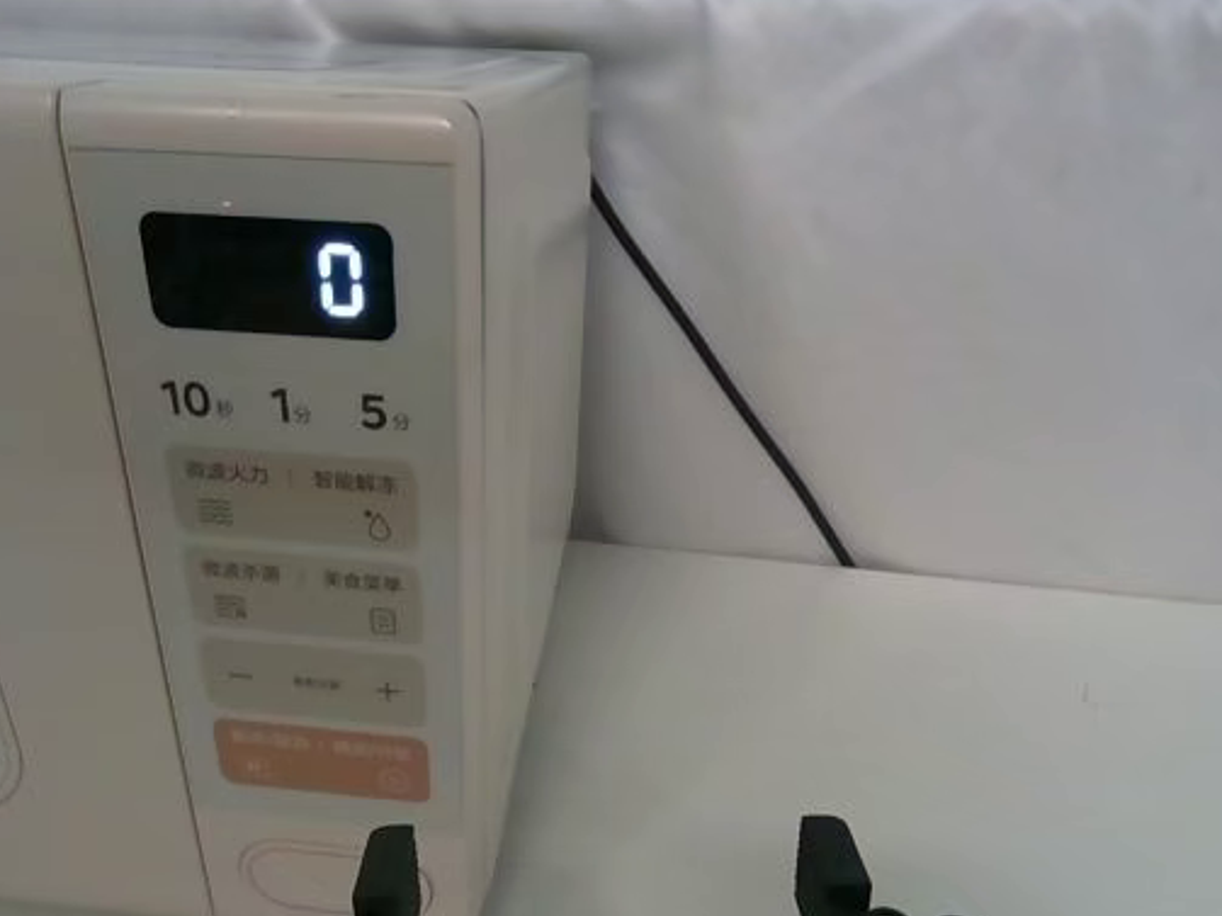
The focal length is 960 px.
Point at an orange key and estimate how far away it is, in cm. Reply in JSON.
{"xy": [321, 761], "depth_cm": 25.6}
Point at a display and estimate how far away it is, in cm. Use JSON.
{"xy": [266, 273], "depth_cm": 19.4}
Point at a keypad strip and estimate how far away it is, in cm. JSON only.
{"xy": [287, 513], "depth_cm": 22.1}
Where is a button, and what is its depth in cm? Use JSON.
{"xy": [326, 875], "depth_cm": 27.8}
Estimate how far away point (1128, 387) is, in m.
0.464
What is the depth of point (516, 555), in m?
0.293
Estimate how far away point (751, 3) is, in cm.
40.8
